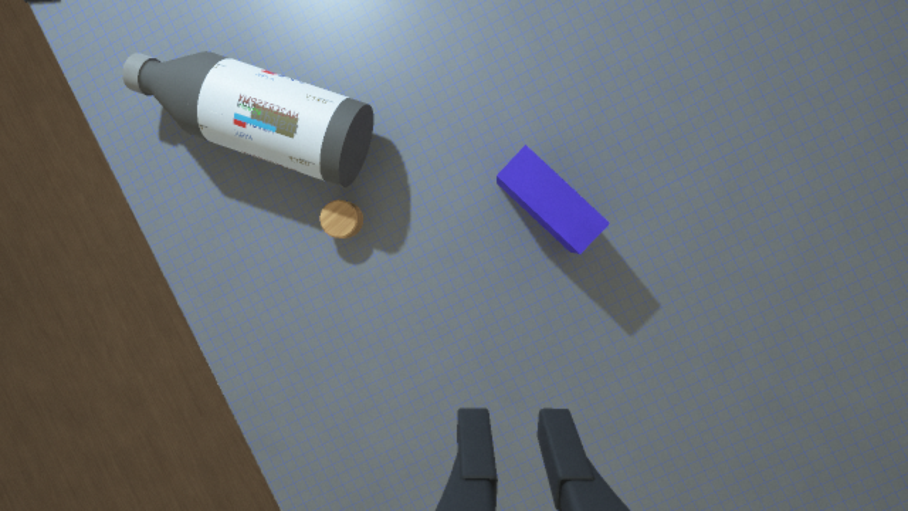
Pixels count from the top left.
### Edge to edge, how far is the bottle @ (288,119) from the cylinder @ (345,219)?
12 millimeters

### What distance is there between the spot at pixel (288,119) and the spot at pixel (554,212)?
200 millimeters

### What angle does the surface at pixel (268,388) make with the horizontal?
0 degrees

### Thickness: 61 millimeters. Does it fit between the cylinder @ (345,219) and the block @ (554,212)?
yes

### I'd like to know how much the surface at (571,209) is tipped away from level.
0 degrees

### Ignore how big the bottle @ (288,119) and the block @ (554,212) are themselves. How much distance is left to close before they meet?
110 millimeters

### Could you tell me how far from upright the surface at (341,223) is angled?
90 degrees

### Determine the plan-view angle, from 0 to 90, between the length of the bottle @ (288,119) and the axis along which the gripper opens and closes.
18 degrees

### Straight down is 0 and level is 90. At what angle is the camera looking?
5 degrees

